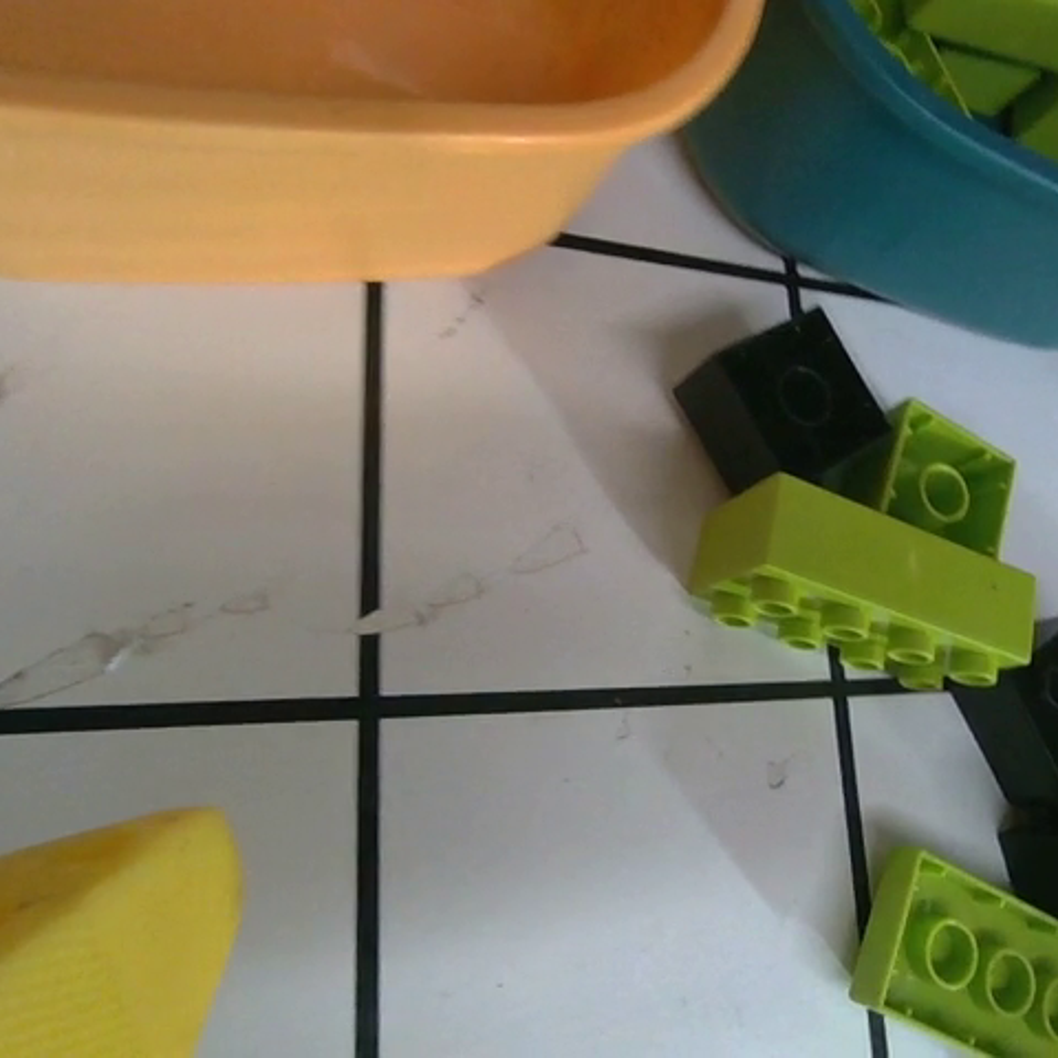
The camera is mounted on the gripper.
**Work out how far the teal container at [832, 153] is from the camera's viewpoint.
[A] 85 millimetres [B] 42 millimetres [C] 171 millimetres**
[C]

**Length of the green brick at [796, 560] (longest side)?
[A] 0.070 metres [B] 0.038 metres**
[A]

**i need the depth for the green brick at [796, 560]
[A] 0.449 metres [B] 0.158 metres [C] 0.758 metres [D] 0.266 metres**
[B]

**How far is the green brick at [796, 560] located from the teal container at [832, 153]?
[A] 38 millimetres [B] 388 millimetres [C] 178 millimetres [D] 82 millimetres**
[D]

